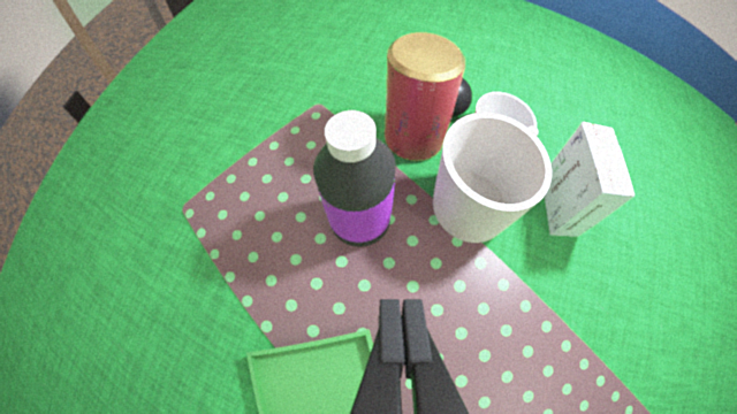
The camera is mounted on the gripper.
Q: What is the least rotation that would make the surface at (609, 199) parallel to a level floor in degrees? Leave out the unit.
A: 90
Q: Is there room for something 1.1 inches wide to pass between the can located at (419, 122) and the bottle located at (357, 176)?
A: Yes.
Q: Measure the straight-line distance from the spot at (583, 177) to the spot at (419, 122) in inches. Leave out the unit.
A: 6.2
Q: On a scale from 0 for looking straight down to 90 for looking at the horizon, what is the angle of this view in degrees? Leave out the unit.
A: 25
